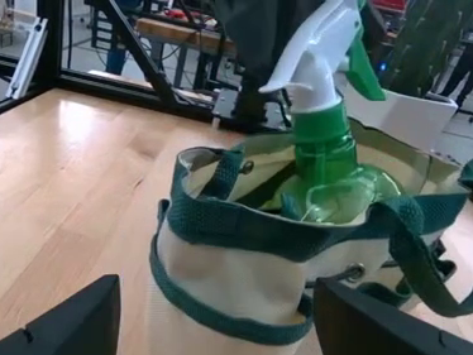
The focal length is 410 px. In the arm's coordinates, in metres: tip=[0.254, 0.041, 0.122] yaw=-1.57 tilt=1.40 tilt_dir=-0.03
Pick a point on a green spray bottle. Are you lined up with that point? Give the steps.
Green spray bottle: pixel (324, 164)
Spot straight below the gripper: below the image
Offset right in the image: about 0.056 m
Offset up in the image: about 0.098 m
Image right, in the arm's axes = (cos(yaw), sin(yaw)) = (cos(-1.57), sin(-1.57)) = (0.001, -1.000)
Image up, in the arm's axes = (-sin(yaw), cos(yaw)) = (1.000, 0.001)
Move = offset right * image right + offset up * image up = 0.056 * (0.001, -1.000) + 0.098 * (1.000, 0.001) = (0.098, -0.056) m
New position = tip + move = (0.254, 0.041) + (0.098, -0.056) = (0.352, -0.015) m
Distance to move = sqrt(0.098^2 + (-0.056)^2) = 0.113 m
Lined up (within 0.02 m)? 0.113 >= 0.02, so no
